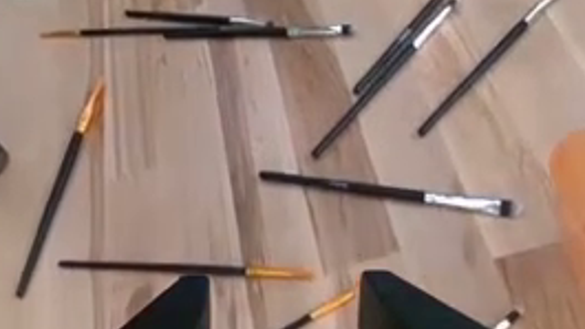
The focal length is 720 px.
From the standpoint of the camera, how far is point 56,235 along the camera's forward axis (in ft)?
1.52

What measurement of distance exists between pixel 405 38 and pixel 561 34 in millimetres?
96

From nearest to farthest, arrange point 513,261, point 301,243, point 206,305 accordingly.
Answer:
point 206,305 → point 513,261 → point 301,243

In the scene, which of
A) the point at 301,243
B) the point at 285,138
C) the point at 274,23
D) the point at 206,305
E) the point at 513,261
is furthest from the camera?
the point at 274,23

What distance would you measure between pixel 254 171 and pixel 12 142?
0.20 metres

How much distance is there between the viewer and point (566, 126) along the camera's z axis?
41.9 centimetres

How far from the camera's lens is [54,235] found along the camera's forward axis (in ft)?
1.52

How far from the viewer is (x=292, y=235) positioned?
0.42 meters

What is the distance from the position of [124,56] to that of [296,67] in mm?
147

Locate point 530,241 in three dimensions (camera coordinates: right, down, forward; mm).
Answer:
(122, 40, 381)

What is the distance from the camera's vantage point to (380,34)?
0.50 m

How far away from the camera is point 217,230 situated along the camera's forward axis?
0.43m

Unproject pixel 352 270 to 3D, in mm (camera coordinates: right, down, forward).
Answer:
(32, 58, 396)

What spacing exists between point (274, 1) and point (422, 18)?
11.7cm

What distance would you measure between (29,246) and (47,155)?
78 millimetres

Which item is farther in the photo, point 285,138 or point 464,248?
point 285,138

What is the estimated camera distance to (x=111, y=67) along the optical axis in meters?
0.55

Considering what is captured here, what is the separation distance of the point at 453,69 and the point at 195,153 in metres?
0.17

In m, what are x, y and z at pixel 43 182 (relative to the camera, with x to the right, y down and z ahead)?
(-0.178, 0.013, 0.496)

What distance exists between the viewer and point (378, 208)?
1.364ft

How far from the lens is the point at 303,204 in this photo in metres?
0.43

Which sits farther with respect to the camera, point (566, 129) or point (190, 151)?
point (190, 151)

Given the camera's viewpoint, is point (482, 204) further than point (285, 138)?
No
